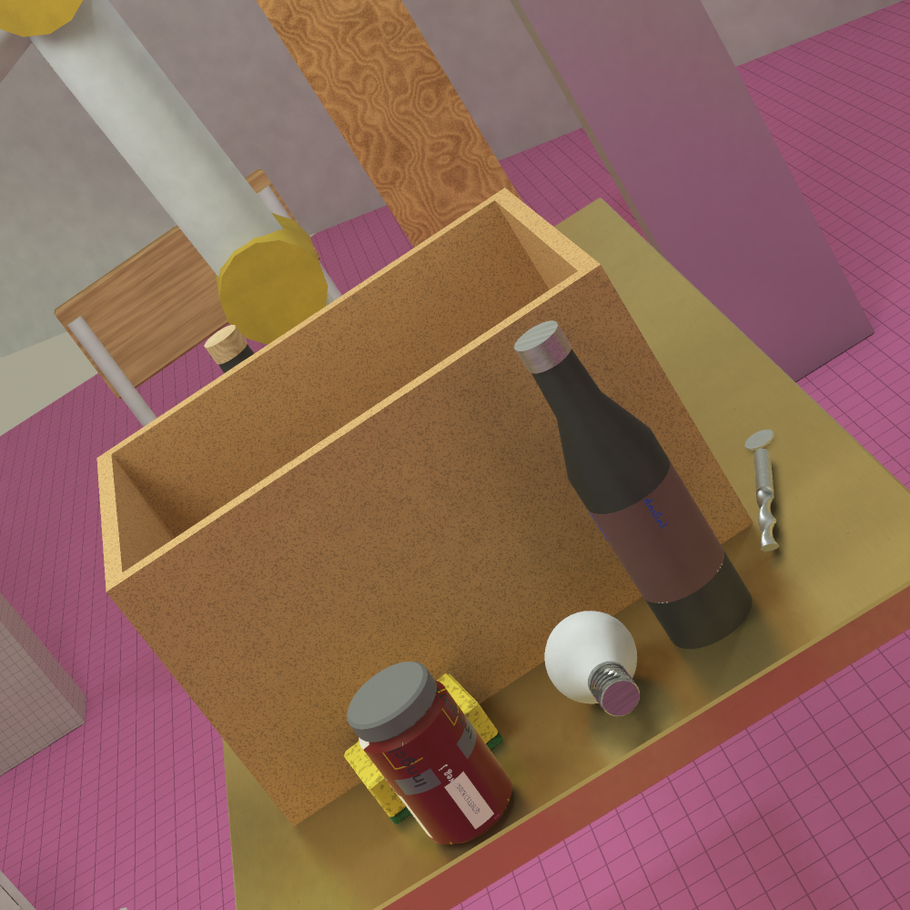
- Let me know the depth of the bottle at (637, 499).
- 107.6 centimetres.
- what is distance of the coin at (759, 439) to the camera
- 129.8 centimetres.
- What distance is the jar at (429, 753) from the camera at?
- 105.7 centimetres.
